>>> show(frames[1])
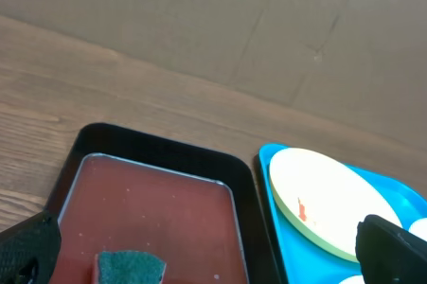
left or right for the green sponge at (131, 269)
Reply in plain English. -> Left for the green sponge at (131, 269).
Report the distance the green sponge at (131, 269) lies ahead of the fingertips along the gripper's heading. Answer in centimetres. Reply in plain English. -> 7.2 cm more.
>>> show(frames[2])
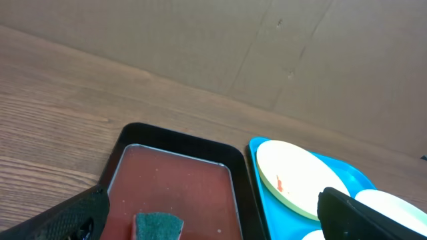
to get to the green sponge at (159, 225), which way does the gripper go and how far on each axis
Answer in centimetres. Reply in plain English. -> That's 5.3 cm to the left, 11.2 cm down and 7.2 cm forward.
